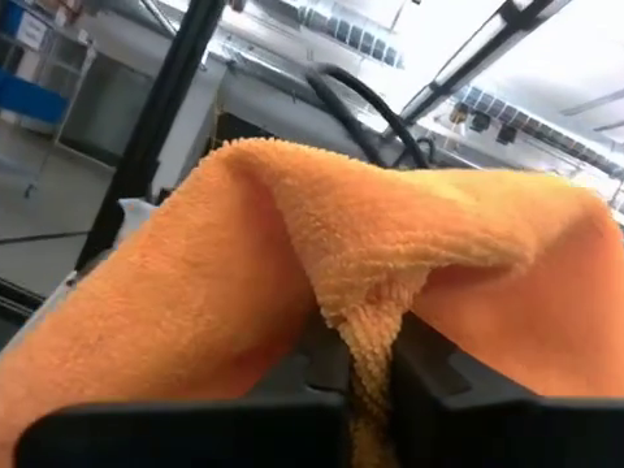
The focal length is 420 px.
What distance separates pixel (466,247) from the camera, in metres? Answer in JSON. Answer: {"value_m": 0.086}
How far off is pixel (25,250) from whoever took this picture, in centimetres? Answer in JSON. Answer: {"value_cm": 297.2}
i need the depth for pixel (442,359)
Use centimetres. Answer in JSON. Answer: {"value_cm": 6.9}
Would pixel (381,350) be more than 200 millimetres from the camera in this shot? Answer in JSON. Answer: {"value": false}
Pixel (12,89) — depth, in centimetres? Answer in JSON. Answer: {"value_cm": 349.2}
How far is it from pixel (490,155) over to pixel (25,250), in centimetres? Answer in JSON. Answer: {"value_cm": 434.3}
